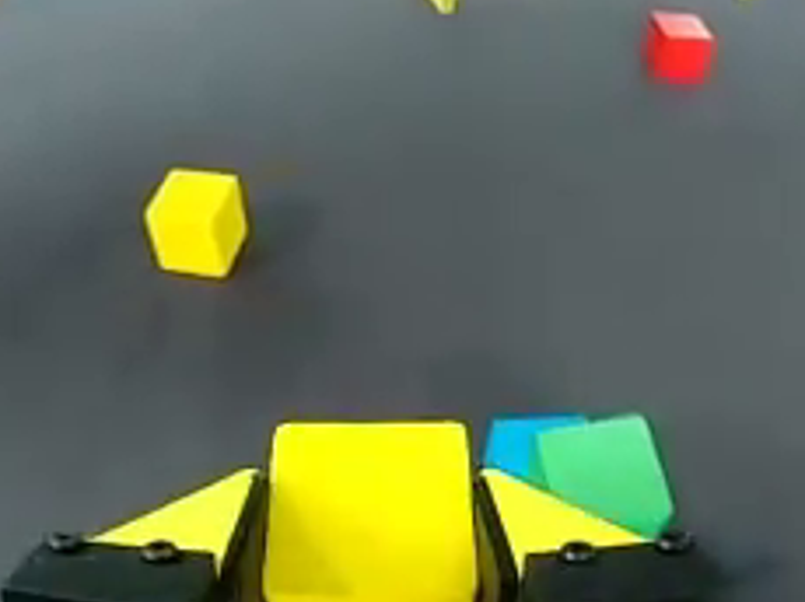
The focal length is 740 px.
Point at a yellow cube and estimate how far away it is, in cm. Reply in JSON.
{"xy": [201, 222], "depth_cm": 28.0}
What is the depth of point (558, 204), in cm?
32.8
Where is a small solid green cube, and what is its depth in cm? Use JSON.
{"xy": [603, 467], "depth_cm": 16.8}
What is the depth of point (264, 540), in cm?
9.5
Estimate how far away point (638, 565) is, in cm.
7.5
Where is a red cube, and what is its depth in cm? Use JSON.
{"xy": [680, 43], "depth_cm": 38.8}
